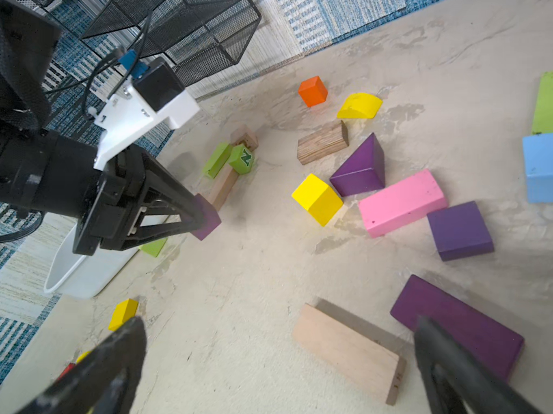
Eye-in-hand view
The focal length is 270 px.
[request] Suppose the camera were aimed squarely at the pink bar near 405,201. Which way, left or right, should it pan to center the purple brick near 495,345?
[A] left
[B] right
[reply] [B] right
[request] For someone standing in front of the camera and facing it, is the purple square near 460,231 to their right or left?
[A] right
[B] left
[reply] [B] left
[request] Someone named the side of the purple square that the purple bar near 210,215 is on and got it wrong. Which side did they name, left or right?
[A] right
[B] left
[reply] [A] right
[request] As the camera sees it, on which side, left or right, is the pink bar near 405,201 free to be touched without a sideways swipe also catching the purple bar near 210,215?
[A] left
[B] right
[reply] [B] right
